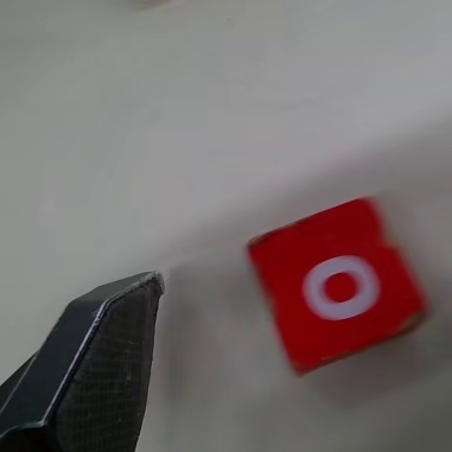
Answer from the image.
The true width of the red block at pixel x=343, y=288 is 2.9 cm.
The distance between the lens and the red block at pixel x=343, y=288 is 9.8 cm.
